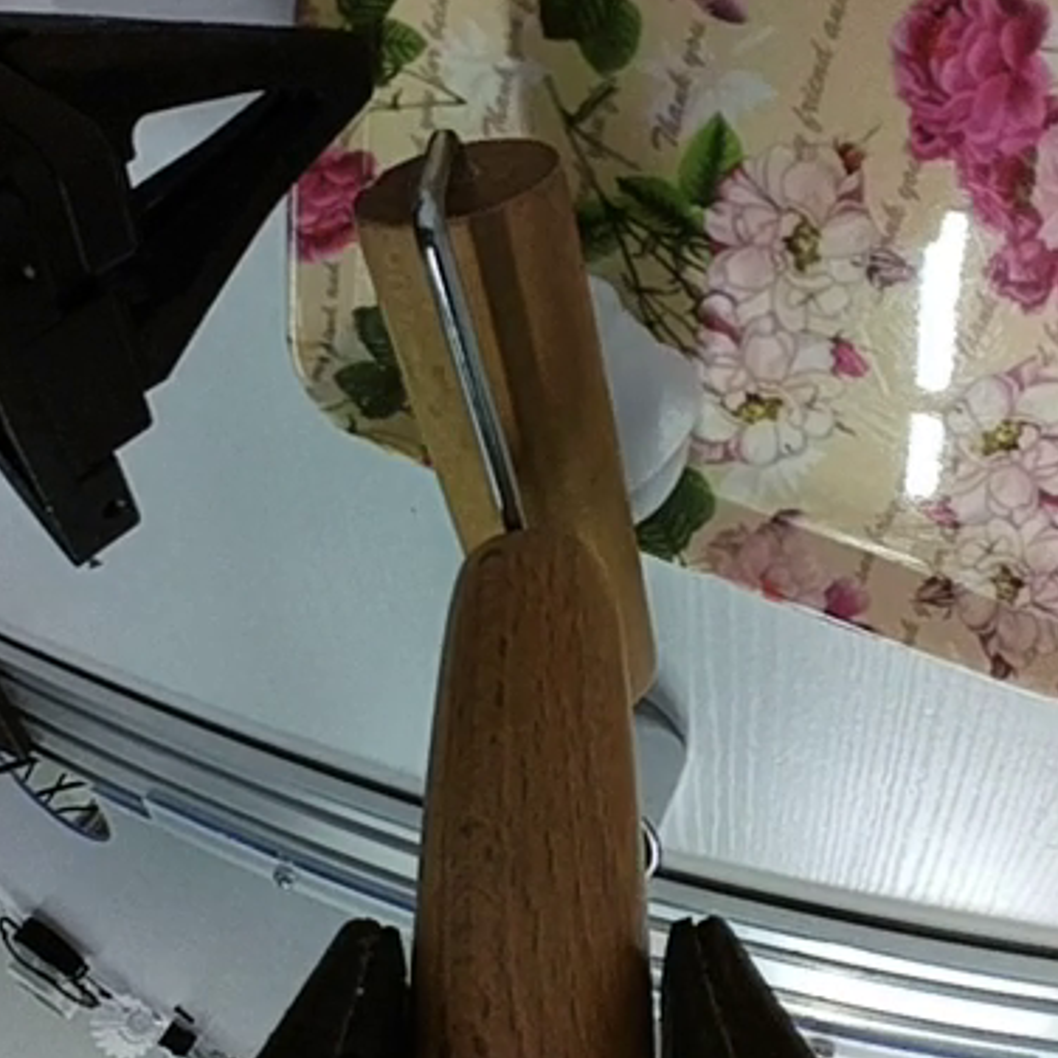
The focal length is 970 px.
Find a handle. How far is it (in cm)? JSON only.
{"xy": [533, 958], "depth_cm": 8.0}
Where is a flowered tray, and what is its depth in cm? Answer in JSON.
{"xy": [1014, 128], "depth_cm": 15.0}
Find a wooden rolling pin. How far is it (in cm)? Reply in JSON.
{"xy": [507, 201], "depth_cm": 12.2}
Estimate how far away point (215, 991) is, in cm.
59.6
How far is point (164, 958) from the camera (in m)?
0.602
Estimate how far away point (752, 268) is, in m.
0.186
